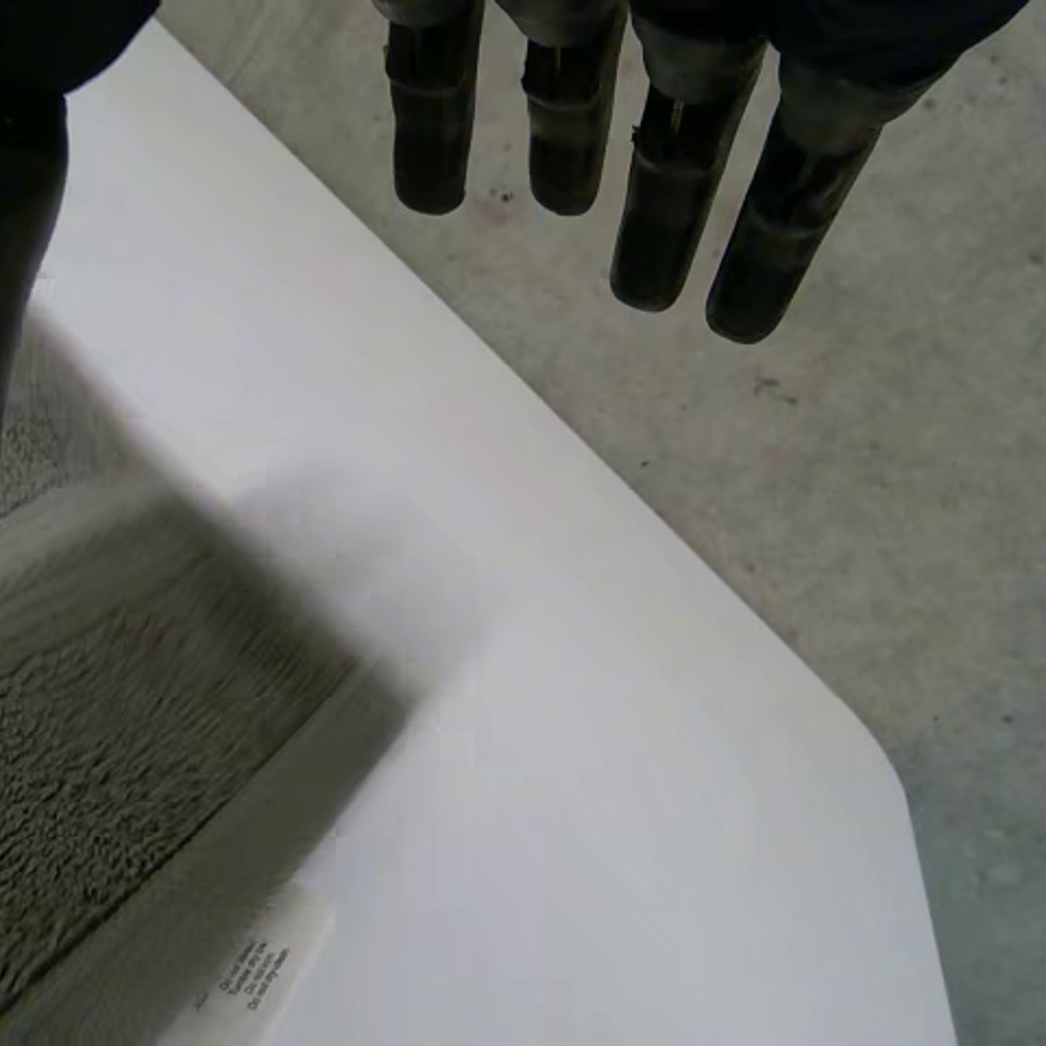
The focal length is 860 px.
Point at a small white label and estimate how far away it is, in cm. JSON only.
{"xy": [238, 1012], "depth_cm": 17.4}
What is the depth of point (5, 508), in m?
0.224
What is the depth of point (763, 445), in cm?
53.6
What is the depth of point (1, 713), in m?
0.185
